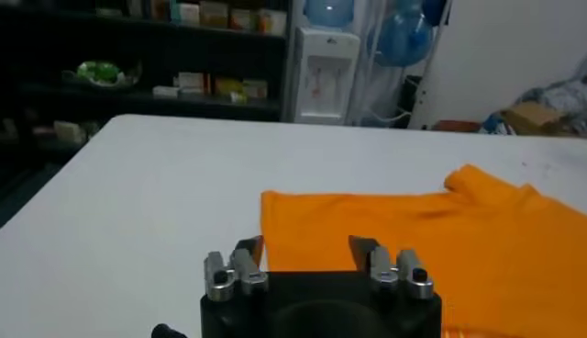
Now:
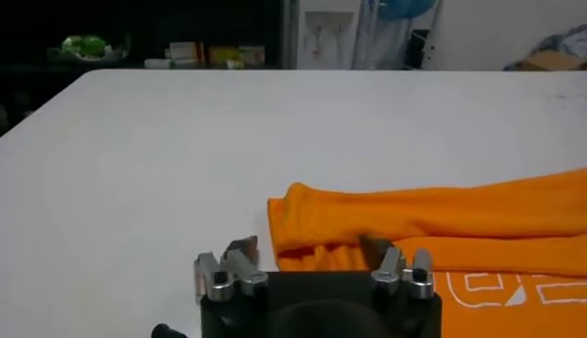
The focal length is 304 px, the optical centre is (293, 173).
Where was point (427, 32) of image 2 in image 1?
[420, 79]
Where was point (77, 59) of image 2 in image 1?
[90, 83]
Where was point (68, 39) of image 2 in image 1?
[83, 64]
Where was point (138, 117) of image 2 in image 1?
[159, 166]
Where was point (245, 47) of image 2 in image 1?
[248, 81]
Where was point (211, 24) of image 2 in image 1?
[219, 58]
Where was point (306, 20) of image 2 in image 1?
[308, 64]
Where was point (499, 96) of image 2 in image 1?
[471, 160]
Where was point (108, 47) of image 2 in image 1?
[121, 74]
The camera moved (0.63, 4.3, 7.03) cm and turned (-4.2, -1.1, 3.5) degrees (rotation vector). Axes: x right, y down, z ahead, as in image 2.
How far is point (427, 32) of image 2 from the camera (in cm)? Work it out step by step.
Match in image 1: (420, 79)
Lens distortion: small
Corrected for the turn = (420, 79) rotated by (4.2, 1.1, -3.5) degrees = (424, 45)
Disparity in y = 45 − 32 = 13 px
Pixels from centre = 45 − 173 = -128 px
Depth = (focal length × move down − pixels from centre × move ahead) / disparity = (304 × 4.3 − (-128) × 7.03) / 13 = (1307.2 − (-899.84)) / 13 = 2207.04 / 13 = 169.8 cm
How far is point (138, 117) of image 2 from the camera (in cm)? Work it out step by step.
Match in image 1: (159, 166)
Lens distortion: small
Corrected for the turn = (159, 166) rotated by (4.2, 1.1, -3.5) degrees = (165, 152)
Disparity in y = 152 − 117 = 35 px
Pixels from centre = 152 − 173 = -21 px
Depth = (focal length × move down − pixels from centre × move ahead) / disparity = (304 × 4.3 − (-21) × 7.03) / 35 = (1307.2 − (-147.63)) / 35 = 1454.83 / 35 = 41.6 cm
